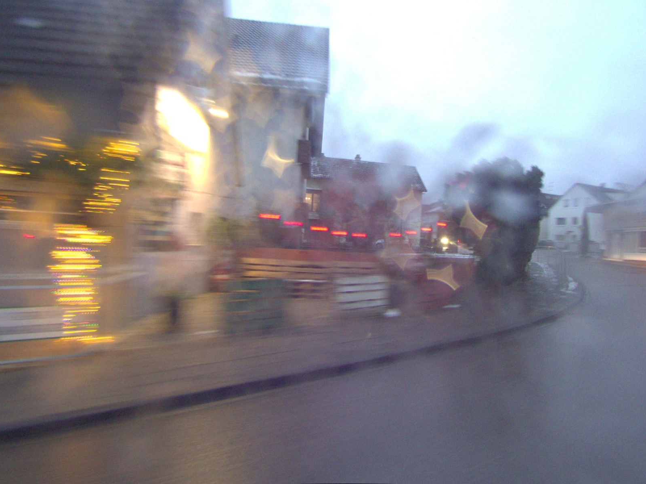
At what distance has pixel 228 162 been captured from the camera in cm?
1190

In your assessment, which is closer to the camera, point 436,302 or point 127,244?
point 127,244

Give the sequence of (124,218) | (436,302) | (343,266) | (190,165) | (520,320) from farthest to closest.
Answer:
1. (343,266)
2. (436,302)
3. (190,165)
4. (520,320)
5. (124,218)

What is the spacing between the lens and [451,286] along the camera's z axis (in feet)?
34.2

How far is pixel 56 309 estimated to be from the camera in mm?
5046

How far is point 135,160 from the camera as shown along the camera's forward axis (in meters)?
5.37

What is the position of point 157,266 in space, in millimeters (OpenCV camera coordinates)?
(-2954, 425, 7363)

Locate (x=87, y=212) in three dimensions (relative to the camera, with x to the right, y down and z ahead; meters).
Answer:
(-3.15, -0.38, 5.59)

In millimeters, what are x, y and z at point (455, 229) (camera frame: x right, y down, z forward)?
(4226, -369, 12377)

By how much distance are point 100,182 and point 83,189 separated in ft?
1.02

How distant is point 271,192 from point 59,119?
502 inches

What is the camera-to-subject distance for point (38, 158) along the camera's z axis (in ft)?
17.5

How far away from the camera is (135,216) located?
252 inches

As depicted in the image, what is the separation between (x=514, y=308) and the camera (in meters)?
9.06

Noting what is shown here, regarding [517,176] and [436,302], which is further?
[517,176]

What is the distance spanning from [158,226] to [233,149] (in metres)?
5.72

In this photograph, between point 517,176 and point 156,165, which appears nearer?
point 156,165

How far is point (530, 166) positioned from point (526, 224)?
6.26 feet

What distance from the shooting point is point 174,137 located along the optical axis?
25.7ft

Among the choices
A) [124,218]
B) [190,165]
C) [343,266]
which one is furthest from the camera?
[343,266]

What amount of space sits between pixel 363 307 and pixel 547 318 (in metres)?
4.13

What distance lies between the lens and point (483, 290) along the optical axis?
35.6ft

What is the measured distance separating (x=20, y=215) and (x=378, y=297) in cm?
639
